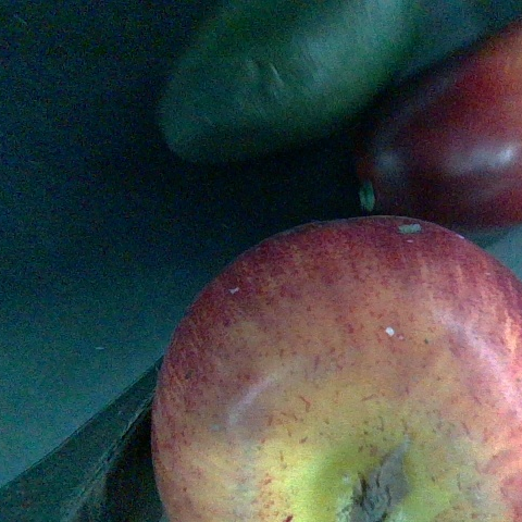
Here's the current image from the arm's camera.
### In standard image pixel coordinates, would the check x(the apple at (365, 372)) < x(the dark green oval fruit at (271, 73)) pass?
no

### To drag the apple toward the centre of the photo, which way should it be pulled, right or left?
left

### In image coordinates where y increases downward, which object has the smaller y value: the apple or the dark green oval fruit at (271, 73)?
the dark green oval fruit

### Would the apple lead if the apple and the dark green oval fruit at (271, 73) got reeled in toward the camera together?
yes

